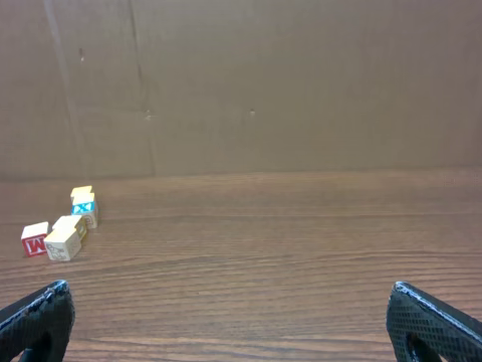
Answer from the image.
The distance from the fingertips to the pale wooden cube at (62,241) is 37.3 centimetres.
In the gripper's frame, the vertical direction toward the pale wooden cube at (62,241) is down.
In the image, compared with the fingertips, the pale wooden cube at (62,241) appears higher.
